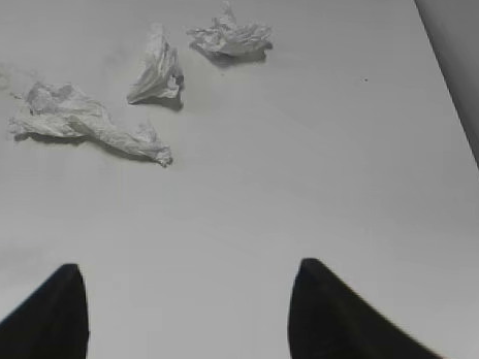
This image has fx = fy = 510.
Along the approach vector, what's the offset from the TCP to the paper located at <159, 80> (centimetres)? 34.2 cm
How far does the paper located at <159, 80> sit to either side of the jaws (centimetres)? left: 2.2 cm
